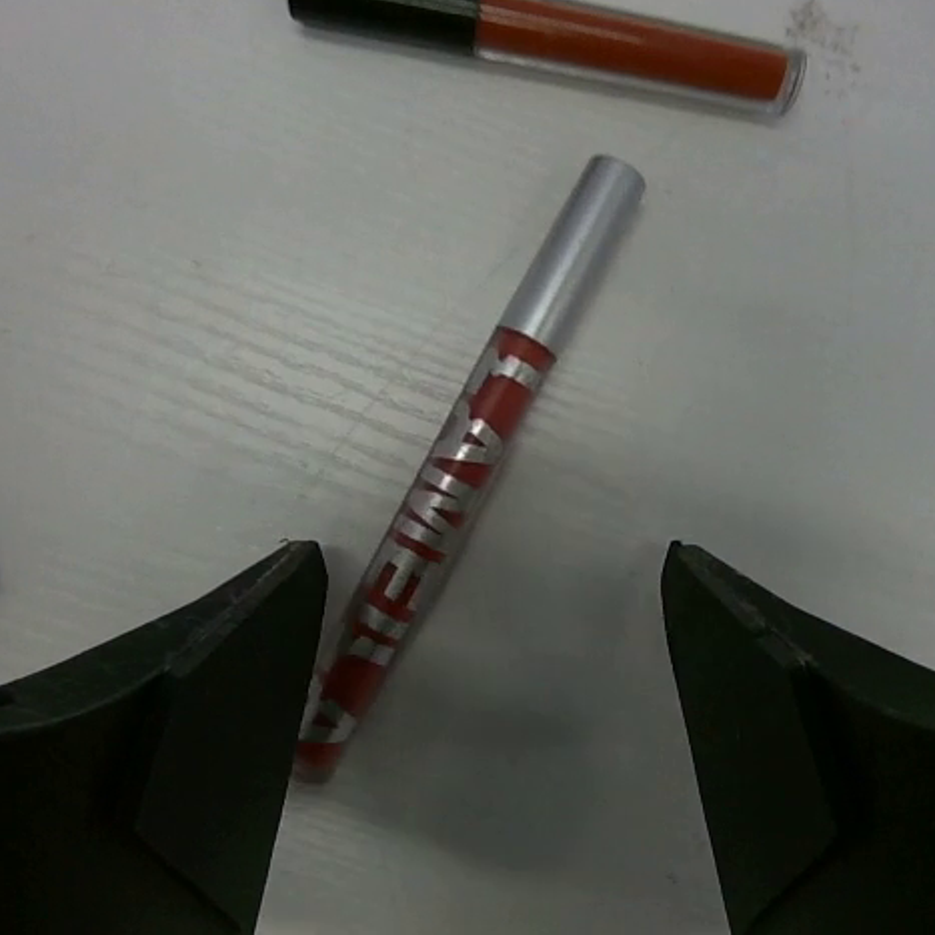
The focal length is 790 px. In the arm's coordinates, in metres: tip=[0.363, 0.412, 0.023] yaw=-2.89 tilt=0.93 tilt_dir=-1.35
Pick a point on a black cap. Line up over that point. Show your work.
Black cap: at (387, 7)
Spot straight below the gripper: (489, 559)
Gap right in the picture ≈ -0.019 m
Gap up in the picture ≈ 0.108 m
Picture right, in the arm's axes = (cos(yaw), sin(yaw)) = (cos(-2.89), sin(-2.89)) = (-0.969, -0.249)
Picture up, in the arm's axes = (-sin(yaw), cos(yaw)) = (0.249, -0.969)
Move = gap right × picture right + gap up × picture up = -0.019 × (-0.969, -0.249) + 0.108 × (0.249, -0.969) = (0.045, -0.100) m
New position = tip + move = (0.363, 0.412) + (0.045, -0.100) = (0.408, 0.312) m
Length of the move = √(0.045² + (-0.100)²) = 0.110 m
Lined up to begin with (within 0.02 m)? 0.110 ≥ 0.02, so no
